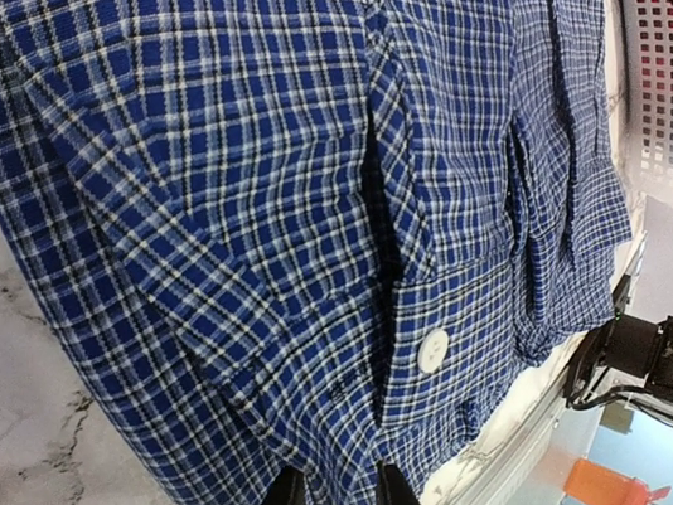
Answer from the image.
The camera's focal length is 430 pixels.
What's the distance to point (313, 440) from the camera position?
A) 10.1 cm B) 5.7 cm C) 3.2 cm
A
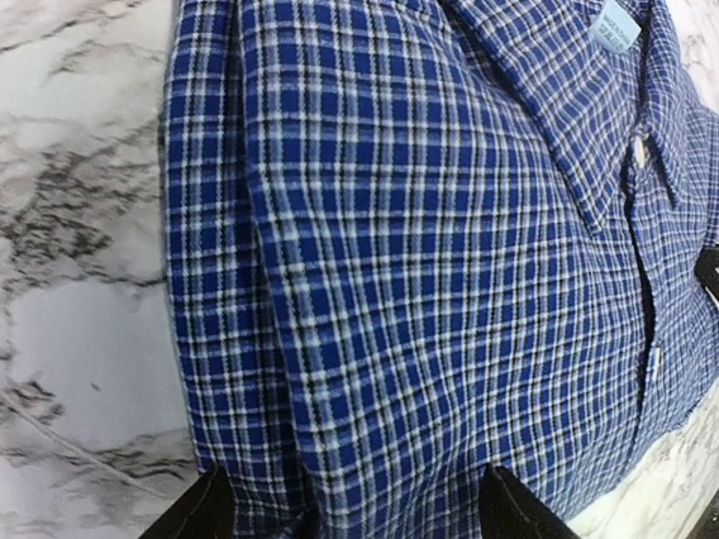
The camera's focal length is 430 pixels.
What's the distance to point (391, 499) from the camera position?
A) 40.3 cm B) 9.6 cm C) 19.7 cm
B
